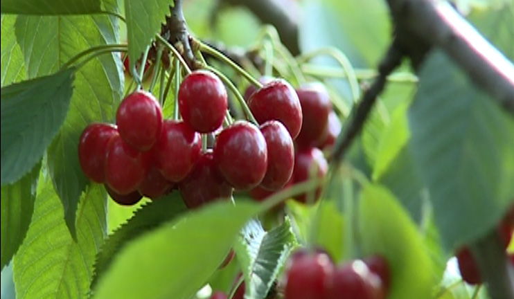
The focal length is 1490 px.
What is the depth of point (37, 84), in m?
0.54
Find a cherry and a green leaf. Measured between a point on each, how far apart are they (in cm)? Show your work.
Cherry: pixel (278, 155), depth ≈ 54.1 cm
Green leaf: pixel (86, 90), depth ≈ 57.0 cm
Gap across the image ≈ 7.7 cm
Depth gap = 57.0 - 54.1 = 2.9 cm
Distance = √(gap across the image² + depth gap²) = √(7.7² + 2.9²) = 8.2 cm
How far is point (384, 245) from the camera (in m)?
0.43
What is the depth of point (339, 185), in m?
0.45
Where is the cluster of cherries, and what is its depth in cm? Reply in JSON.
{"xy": [230, 156], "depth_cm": 53.1}
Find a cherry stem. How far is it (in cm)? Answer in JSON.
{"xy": [228, 62], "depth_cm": 57.3}
